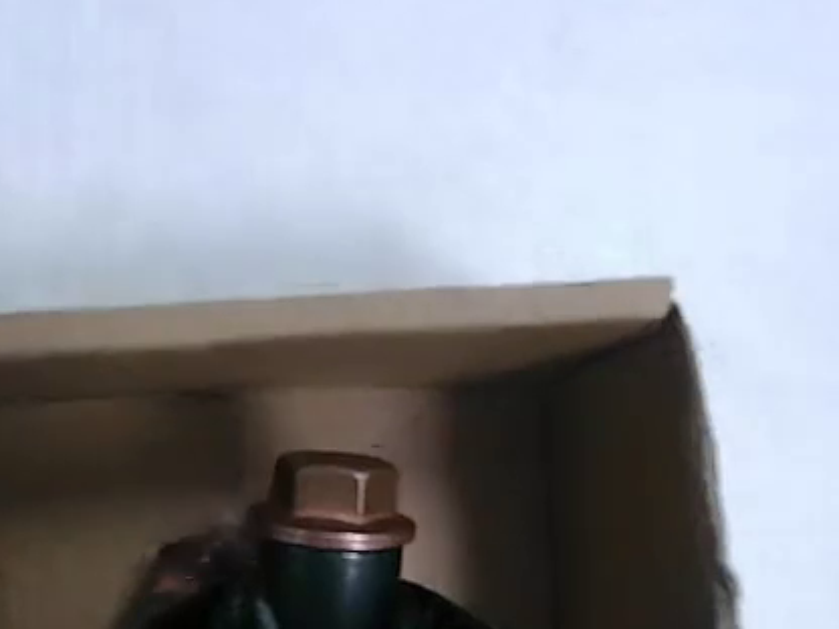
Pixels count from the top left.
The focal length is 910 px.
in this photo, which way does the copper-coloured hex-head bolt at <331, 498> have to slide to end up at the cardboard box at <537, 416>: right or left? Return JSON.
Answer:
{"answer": "right"}
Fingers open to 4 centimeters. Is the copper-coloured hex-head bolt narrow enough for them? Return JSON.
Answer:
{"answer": true}
